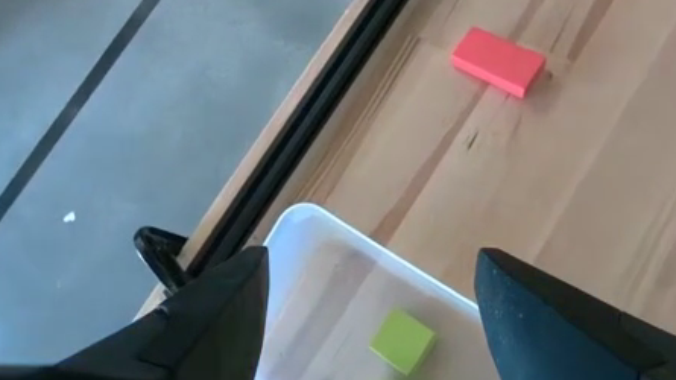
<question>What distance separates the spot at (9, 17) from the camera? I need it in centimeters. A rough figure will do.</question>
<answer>roughly 194 cm</answer>
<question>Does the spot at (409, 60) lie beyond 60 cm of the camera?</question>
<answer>no</answer>
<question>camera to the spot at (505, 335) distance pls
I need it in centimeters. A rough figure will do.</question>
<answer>roughly 9 cm</answer>
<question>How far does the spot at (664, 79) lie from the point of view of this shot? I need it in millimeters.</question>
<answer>roughly 330 mm</answer>
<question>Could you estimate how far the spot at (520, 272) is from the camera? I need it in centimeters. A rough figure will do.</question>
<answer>roughly 9 cm</answer>
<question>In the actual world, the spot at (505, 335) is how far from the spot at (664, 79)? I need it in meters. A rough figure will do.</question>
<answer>roughly 0.32 m</answer>
